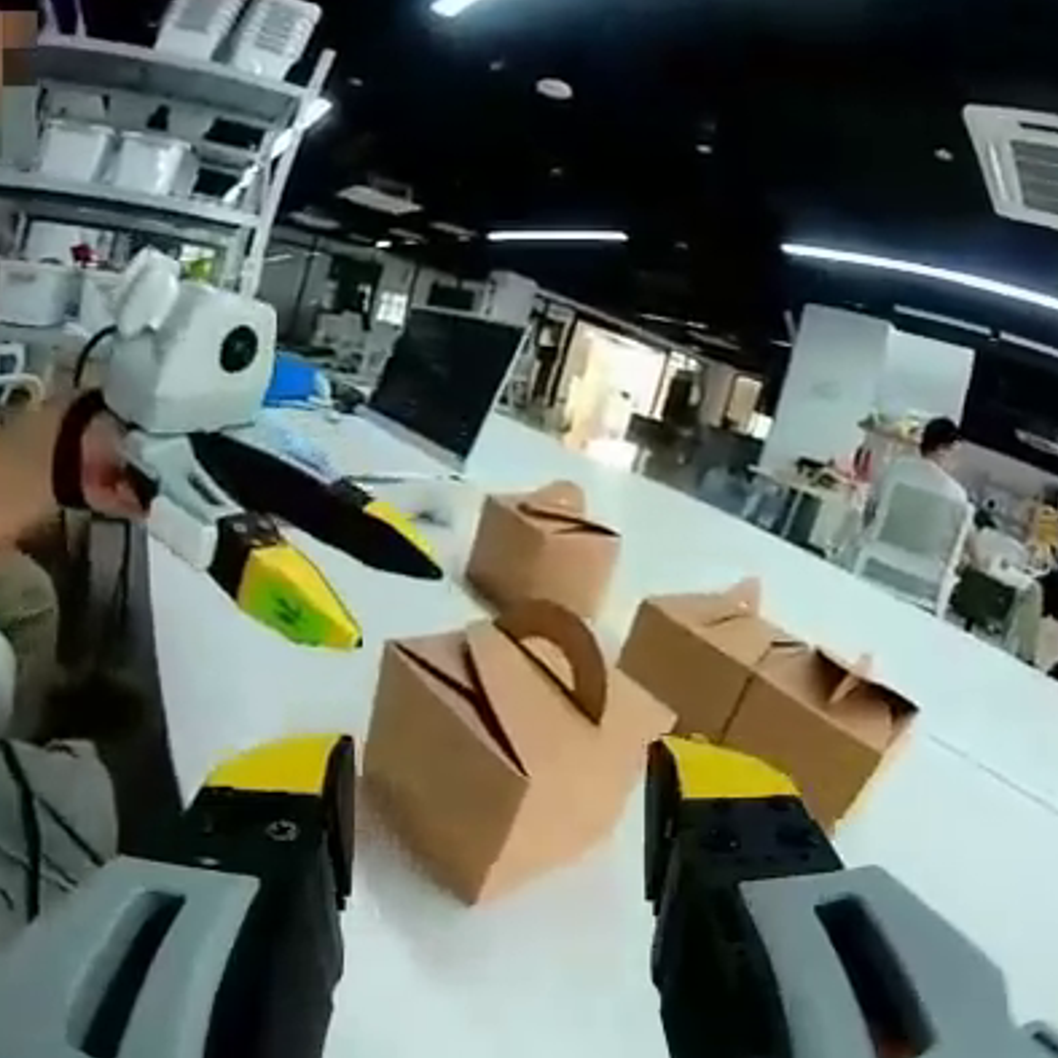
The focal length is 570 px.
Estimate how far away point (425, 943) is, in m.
0.162
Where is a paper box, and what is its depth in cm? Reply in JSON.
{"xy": [506, 742], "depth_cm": 18.5}
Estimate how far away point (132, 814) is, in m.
0.248
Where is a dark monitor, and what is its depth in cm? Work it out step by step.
Location: (447, 369)
Edge pixels: (414, 440), (472, 316)
Size in the image = sqrt((472 - 414)^2 + (440 - 316)^2) = 137 px
True size: about 23.0 cm
Distance = focal length * true size / size in the image = 570 * 23.0 / 137 = 95.7 cm
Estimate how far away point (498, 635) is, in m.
0.246
